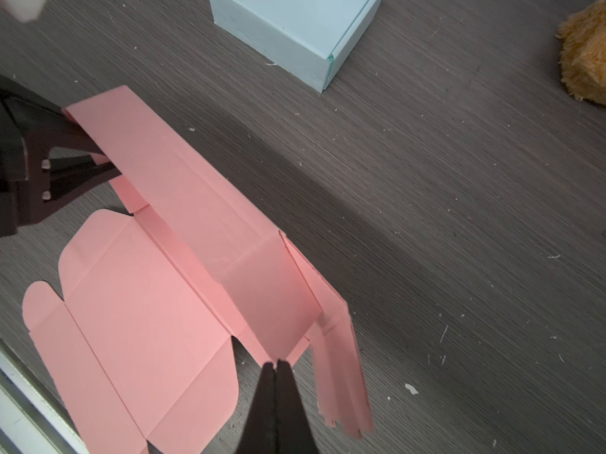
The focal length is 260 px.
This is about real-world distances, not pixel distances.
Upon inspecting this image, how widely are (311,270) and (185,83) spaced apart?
0.849ft

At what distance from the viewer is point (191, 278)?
229 mm

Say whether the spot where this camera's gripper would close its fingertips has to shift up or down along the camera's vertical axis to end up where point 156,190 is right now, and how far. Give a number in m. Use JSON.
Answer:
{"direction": "up", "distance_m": 0.069}

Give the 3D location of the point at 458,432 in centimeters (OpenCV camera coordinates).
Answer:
(13.7, 17.2, 24.1)

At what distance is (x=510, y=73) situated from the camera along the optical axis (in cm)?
31.3

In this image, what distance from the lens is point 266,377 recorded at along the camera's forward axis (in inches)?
3.17

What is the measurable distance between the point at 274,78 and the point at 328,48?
0.218 feet

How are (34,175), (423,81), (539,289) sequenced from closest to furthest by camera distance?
(34,175) < (539,289) < (423,81)

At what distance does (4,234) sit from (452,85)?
0.40 m

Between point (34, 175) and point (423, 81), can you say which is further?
point (423, 81)

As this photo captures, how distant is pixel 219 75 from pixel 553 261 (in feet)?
1.27

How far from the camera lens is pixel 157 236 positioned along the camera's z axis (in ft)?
0.77

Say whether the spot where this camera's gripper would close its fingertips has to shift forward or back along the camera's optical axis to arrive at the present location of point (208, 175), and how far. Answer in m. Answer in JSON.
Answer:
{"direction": "forward", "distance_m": 0.037}

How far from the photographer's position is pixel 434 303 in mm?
258

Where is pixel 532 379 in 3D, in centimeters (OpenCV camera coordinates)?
(20.9, 13.2, 25.7)

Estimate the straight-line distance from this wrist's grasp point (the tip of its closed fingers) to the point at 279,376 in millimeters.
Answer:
15

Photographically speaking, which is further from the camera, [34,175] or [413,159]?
[413,159]

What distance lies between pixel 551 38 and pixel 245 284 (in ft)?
1.45

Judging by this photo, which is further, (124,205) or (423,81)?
(423,81)

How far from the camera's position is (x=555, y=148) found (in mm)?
303

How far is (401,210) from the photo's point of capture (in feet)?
0.89

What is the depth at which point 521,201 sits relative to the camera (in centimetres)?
28.7

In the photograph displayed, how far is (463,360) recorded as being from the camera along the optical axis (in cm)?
25.2

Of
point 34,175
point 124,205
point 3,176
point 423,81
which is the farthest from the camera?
point 423,81

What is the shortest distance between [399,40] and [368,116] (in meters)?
0.10

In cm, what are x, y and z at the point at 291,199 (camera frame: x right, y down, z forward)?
(-1.4, -2.6, 26.0)

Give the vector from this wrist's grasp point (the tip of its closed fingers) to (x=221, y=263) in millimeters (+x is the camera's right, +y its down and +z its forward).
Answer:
(-25, -36, 14)
